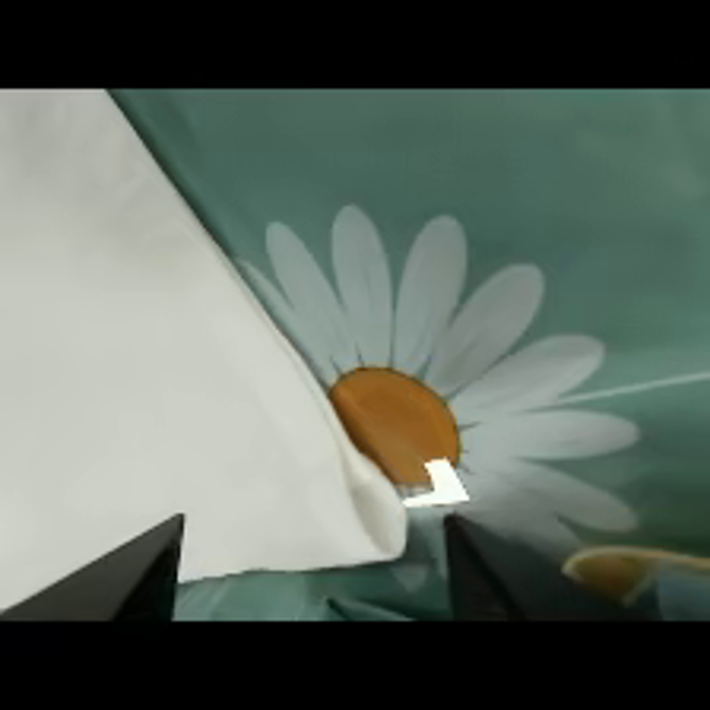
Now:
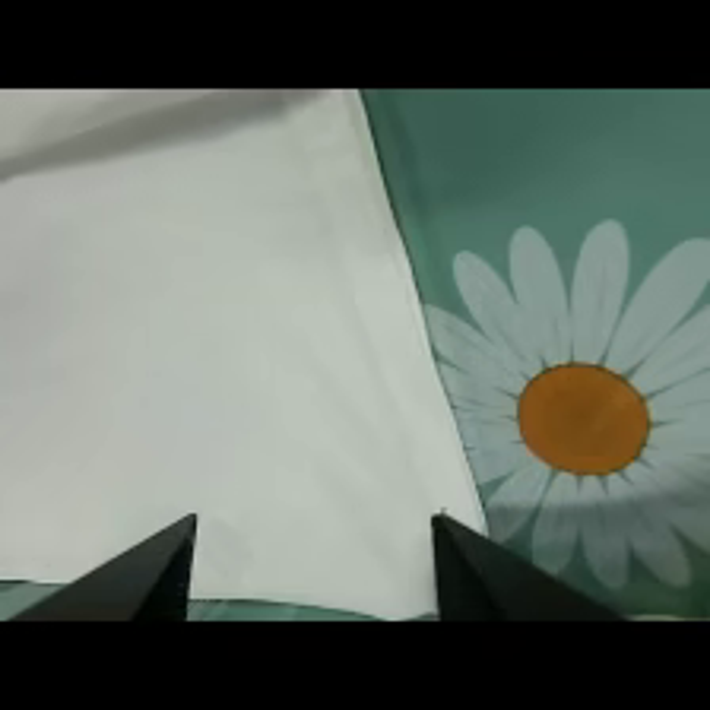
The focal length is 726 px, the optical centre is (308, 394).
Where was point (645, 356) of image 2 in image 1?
[430, 354]
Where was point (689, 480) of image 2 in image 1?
[514, 485]
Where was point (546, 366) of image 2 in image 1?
[340, 372]
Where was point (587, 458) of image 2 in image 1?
[410, 467]
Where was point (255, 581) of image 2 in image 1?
hidden
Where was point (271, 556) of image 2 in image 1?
hidden
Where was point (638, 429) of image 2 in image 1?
[448, 433]
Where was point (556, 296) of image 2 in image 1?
[325, 294]
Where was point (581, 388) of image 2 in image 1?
[381, 393]
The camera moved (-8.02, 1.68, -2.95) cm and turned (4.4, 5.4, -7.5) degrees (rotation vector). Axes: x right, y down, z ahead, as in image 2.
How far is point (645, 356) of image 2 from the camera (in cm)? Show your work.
Match in image 1: (430, 354)
Lens distortion: small
With the camera's turn undone = (430, 354) rotated by (-4.4, -5.4, 7.5) degrees = (361, 421)
Disparity in x = 361 - 645 = -284 px
Pixels from centre = 361 - 308 = 53 px
Depth = (focal length · move right - pixels from centre · move ahead) / disparity = (726 · (-8.02) - 53 · (-2.95)) / (-284) = (-5822.52 - (-156.35)) / (-284) = -5666.17 / (-284) = 20.0 cm
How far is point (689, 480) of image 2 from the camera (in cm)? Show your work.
Match in image 1: (514, 485)
Lens distortion: small
With the camera's turn undone = (514, 485) rotated by (-4.4, -5.4, 7.5) degrees = (427, 561)
Disparity in x = 427 - 689 = -262 px
Pixels from centre = 427 - 308 = 119 px
Depth = (focal length · move right - pixels from centre · move ahead) / disparity = (726 · (-8.02) - 119 · (-2.95)) / (-262) = (-5822.52 - (-351.05)) / (-262) = -5471.47 / (-262) = 20.9 cm
